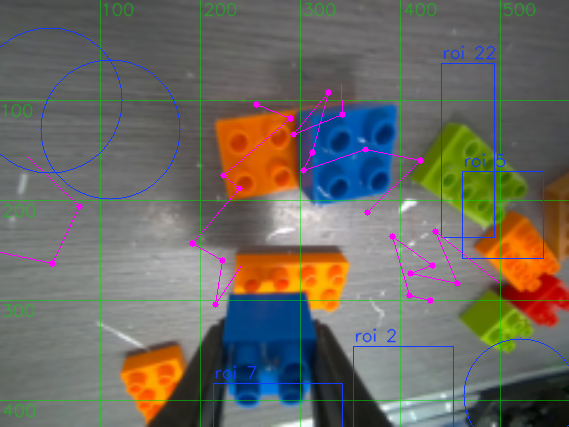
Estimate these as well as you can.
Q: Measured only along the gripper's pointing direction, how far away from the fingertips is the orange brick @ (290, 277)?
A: Roughly 0.033 metres.
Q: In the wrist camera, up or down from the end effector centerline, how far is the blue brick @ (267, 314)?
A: Up: 0.023 metres.
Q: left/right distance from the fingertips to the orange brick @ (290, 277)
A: Right: 0.014 metres.
